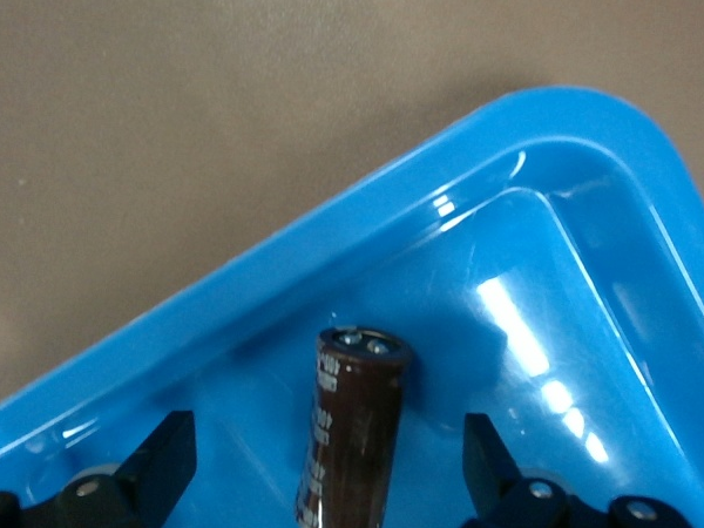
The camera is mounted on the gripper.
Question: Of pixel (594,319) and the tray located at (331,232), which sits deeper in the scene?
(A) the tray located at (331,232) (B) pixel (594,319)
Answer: (B) pixel (594,319)

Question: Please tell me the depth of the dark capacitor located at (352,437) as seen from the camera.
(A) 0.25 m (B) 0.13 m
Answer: (B) 0.13 m

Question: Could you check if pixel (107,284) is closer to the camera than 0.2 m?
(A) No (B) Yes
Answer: (B) Yes

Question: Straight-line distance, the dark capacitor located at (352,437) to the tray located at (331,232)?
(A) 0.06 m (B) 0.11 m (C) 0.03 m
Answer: (A) 0.06 m

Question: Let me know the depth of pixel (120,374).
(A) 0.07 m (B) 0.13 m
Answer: (B) 0.13 m

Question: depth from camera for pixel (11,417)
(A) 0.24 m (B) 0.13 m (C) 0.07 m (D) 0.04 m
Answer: (B) 0.13 m

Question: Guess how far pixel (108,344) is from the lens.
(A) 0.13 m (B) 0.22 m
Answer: (A) 0.13 m

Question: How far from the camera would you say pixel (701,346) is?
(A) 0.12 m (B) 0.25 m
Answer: (A) 0.12 m

